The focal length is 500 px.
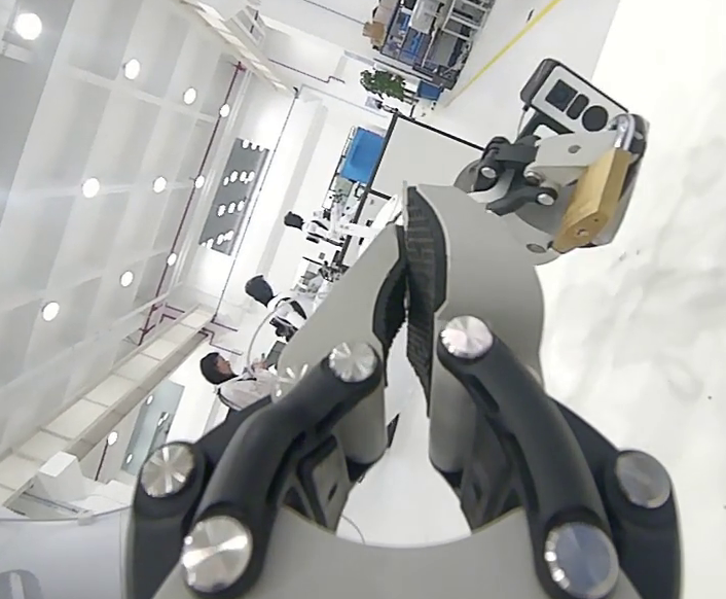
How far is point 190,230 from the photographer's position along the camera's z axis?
6.495 metres

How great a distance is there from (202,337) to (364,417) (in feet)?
22.826

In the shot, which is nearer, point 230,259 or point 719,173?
point 719,173

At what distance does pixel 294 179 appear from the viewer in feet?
20.634

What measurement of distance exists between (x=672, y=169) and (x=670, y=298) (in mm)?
111

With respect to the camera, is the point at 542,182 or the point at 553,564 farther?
the point at 542,182

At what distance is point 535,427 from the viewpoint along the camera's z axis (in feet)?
0.242

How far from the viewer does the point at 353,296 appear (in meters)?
0.107

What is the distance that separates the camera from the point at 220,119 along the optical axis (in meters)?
6.176

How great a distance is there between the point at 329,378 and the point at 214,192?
6740mm

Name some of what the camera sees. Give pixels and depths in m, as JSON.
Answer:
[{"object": "lock", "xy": [593, 192], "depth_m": 0.204}]

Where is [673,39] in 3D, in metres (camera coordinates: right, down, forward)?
(0.285, -0.234, 0.399)

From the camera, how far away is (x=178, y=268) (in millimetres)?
6602

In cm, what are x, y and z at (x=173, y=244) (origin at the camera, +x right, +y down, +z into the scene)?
(-249.5, -73.5, 654.5)

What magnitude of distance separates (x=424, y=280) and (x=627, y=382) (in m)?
0.297

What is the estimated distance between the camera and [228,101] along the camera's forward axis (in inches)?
241.19

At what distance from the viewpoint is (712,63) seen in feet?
1.105

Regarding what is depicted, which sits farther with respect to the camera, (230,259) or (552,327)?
(230,259)
